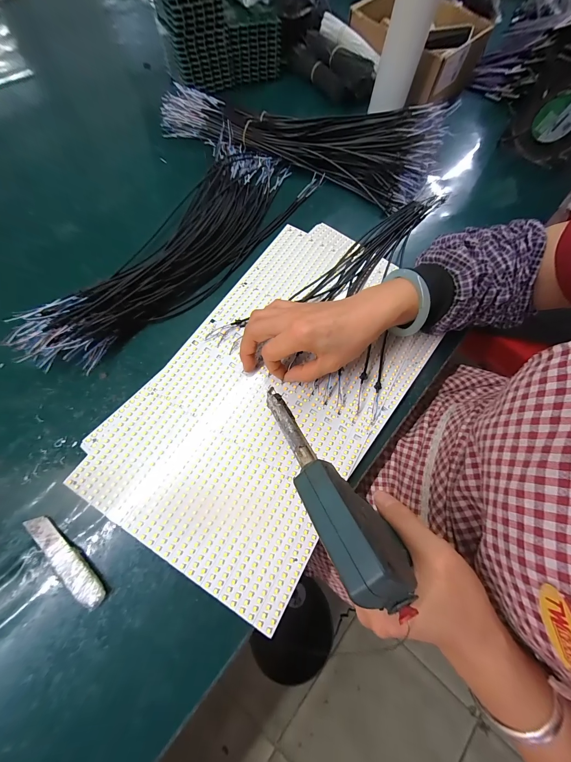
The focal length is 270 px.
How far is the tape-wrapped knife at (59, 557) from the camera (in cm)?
25.4
